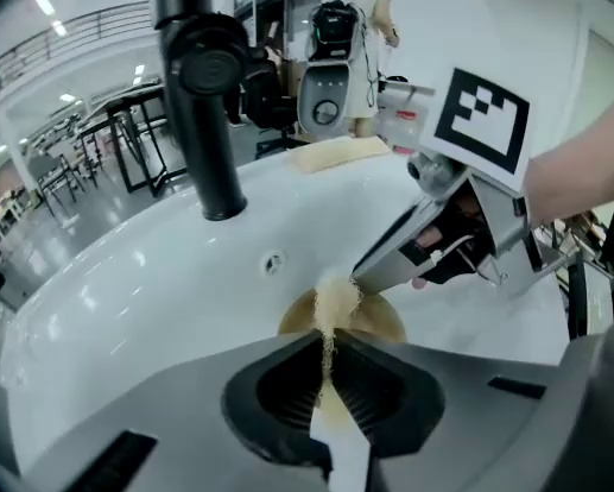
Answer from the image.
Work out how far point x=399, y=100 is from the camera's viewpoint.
1311 millimetres
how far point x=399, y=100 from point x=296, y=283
2061 millimetres
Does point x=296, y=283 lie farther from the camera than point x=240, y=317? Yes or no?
yes
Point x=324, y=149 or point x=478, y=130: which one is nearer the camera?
point x=478, y=130
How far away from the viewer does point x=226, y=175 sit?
144 millimetres
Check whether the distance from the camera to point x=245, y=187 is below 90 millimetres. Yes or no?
no
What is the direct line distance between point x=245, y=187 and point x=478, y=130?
211 millimetres
